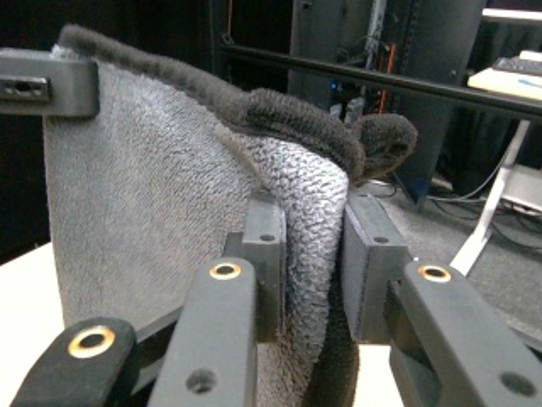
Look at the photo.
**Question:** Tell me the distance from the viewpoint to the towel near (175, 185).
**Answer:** around 13.7 centimeters

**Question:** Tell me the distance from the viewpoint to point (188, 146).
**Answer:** around 13.7 centimeters

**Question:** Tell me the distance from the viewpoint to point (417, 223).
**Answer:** around 170.1 centimeters

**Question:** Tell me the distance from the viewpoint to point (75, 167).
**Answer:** around 18.4 centimeters

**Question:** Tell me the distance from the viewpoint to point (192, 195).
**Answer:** around 12.9 centimeters

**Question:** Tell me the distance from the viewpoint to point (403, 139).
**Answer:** around 10.3 centimeters

